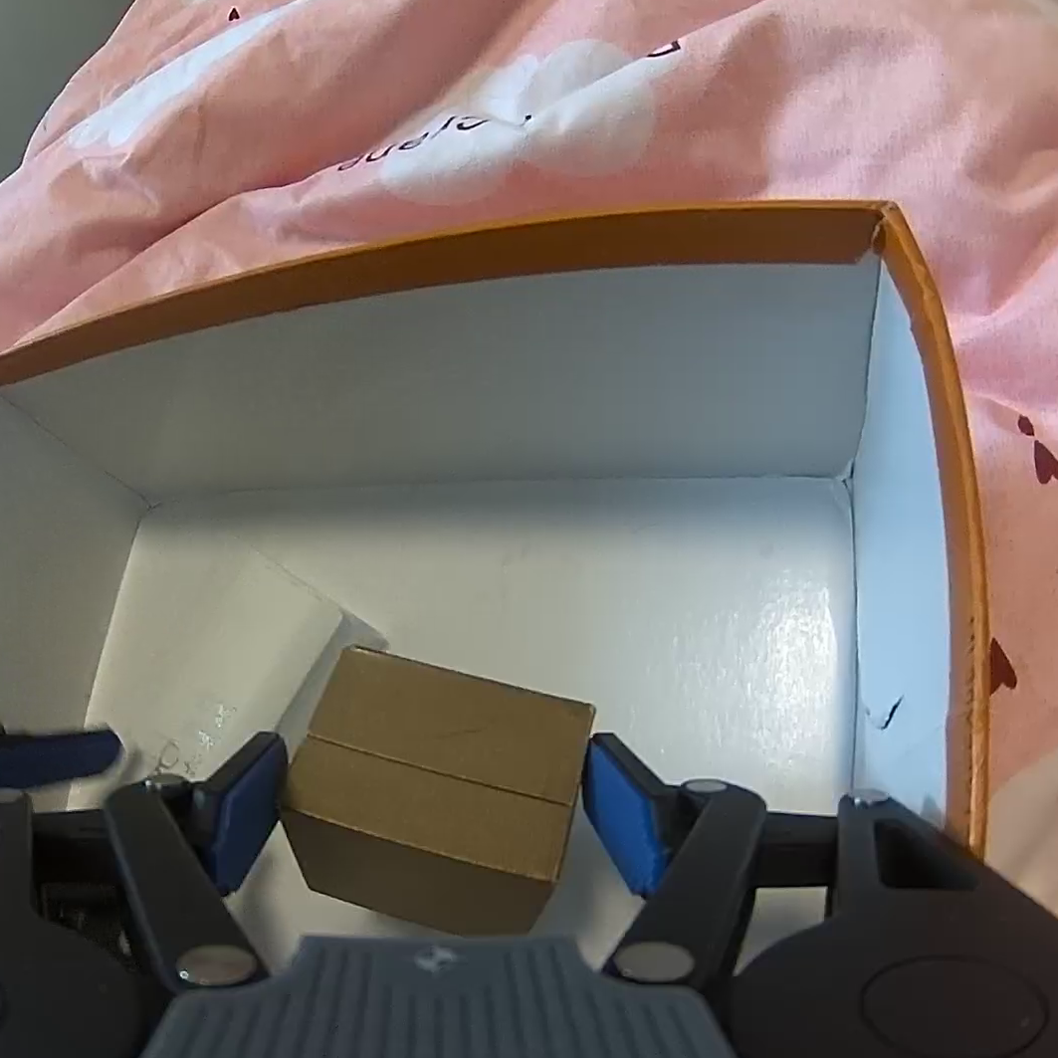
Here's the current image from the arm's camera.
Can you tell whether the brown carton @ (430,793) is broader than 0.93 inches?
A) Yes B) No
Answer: A)
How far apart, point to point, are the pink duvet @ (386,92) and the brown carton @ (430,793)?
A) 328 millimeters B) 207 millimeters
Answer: A)
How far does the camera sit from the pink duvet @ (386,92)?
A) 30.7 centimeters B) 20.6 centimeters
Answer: A)
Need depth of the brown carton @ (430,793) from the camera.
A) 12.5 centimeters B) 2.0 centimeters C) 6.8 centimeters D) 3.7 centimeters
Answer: A)
